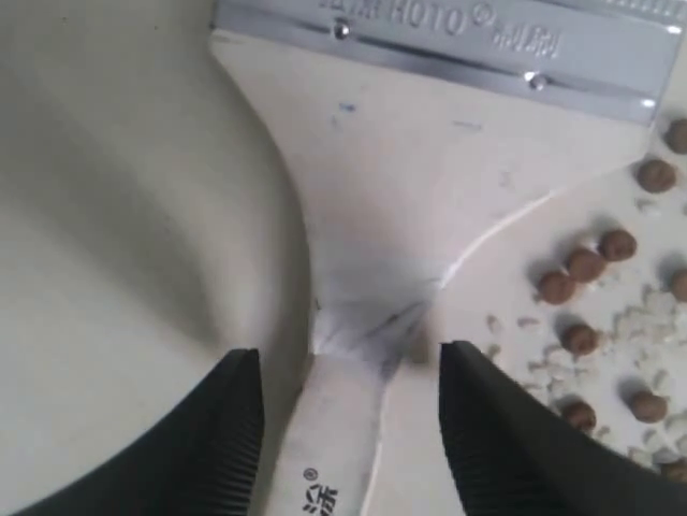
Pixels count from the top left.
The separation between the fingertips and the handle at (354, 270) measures 3cm.
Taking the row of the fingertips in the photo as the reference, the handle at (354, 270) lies above it.
